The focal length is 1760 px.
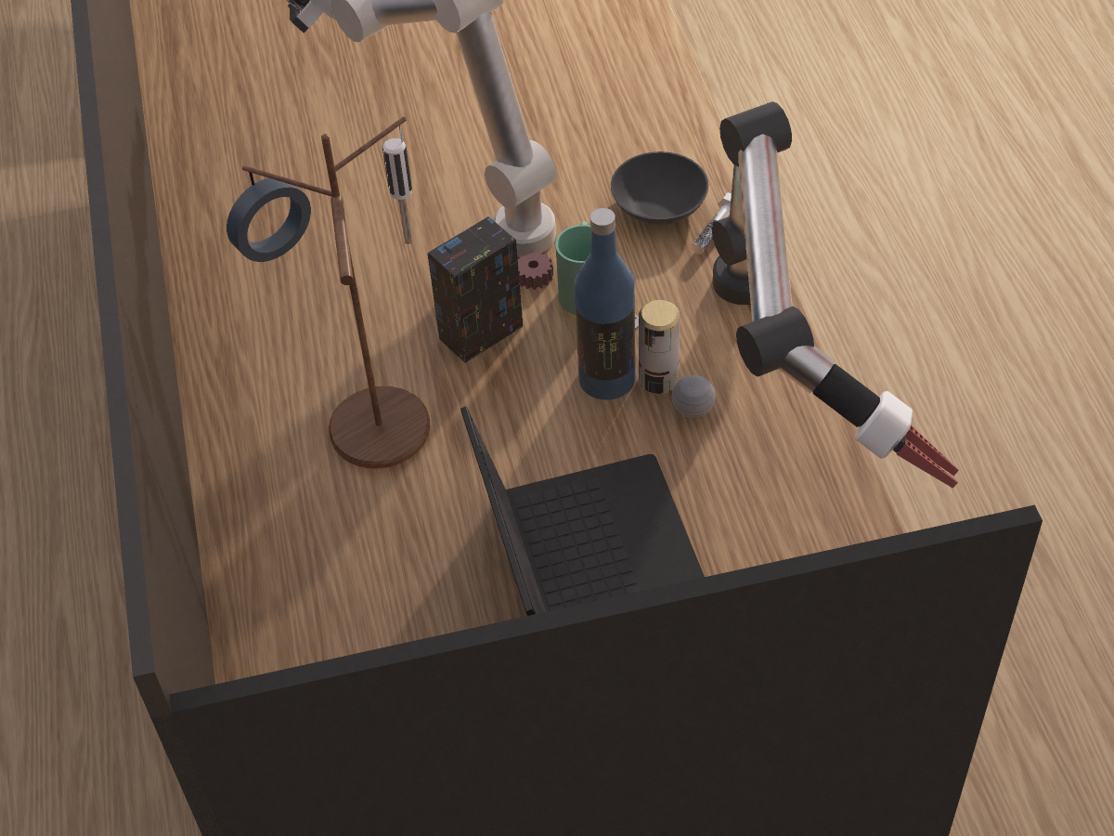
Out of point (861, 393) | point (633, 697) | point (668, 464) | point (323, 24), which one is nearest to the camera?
point (633, 697)

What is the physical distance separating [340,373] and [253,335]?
0.478 ft

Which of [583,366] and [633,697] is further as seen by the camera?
[583,366]

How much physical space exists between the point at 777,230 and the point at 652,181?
0.489 metres

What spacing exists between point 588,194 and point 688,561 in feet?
2.209

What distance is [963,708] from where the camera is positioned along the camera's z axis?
2.025 metres

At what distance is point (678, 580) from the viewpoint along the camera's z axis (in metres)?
2.137

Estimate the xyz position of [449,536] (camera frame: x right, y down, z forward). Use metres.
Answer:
(-0.135, 0.149, 2.206)

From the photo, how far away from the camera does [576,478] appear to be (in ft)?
7.350

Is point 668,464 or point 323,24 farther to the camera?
point 323,24

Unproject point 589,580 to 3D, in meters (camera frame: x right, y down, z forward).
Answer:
(0.040, 0.197, 2.141)

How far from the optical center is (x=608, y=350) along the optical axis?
7.413ft

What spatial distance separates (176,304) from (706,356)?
749 millimetres

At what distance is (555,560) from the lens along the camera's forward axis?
2.161 metres

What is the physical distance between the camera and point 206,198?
2612 mm

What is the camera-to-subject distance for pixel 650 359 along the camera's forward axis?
2.284 meters

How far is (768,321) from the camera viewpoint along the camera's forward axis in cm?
205.1
